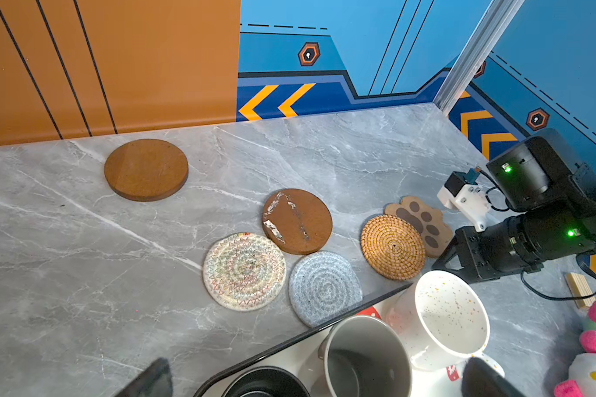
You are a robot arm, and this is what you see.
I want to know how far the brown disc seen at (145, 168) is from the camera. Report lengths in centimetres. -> 43.2 cm
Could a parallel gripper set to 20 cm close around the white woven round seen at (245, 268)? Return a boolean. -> True
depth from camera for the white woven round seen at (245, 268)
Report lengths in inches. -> 15.4 in
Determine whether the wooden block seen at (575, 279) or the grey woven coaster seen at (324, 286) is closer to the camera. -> The grey woven coaster
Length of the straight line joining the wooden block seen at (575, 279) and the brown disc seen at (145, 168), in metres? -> 0.744 m
